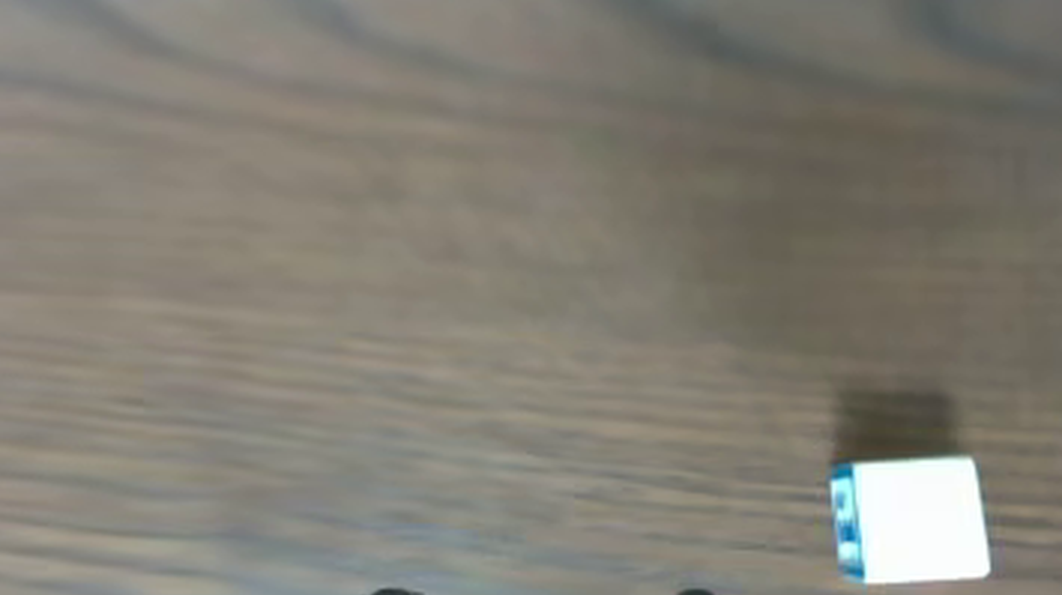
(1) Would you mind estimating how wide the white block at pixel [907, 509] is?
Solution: Roughly 3.6 cm.
